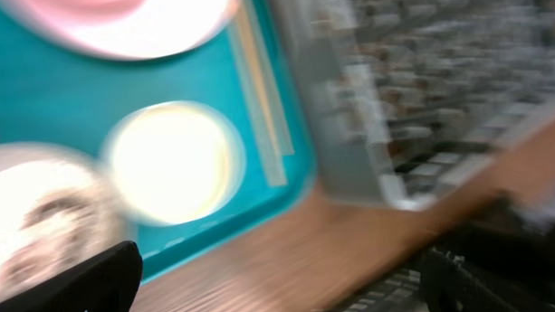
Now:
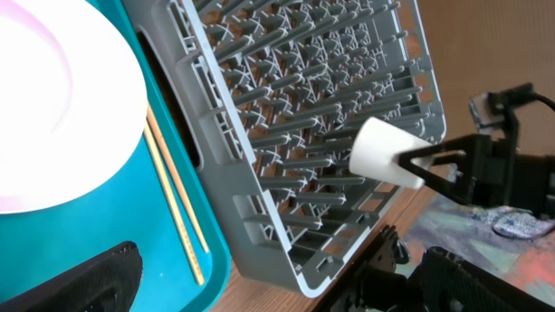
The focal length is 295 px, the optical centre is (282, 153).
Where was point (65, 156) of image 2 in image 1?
[168, 20]
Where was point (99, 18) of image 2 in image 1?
out of view
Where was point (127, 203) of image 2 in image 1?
[218, 82]
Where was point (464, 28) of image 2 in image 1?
out of view
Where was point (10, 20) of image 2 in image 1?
out of view
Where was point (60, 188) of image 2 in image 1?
[160, 48]
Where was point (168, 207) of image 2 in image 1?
[257, 97]
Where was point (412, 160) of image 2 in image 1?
moved
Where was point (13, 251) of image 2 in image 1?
[119, 99]
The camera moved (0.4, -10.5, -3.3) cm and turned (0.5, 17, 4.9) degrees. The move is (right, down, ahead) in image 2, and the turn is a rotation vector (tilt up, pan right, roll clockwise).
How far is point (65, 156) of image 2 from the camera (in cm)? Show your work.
In image 1: (168, 20)
Lens distortion: small
Without the rotation = (168, 20) rotated by (-0.5, -17, -4.9) degrees = (37, 14)
Shift in y = 14 - 156 = -142 px
Pixels from centre = 14 - 153 = -139 px
Depth = (focal length * move down - pixels from centre * move ahead) / shift = (295 * (-10.5) - (-139) * (-3.3)) / (-142) = (-3097.5 - 458.7) / (-142) = -3556.2 / (-142) = 25.0 cm
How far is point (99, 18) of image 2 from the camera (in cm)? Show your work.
In image 1: out of view, so can't triangulate
Depth ≈ 25.9 cm
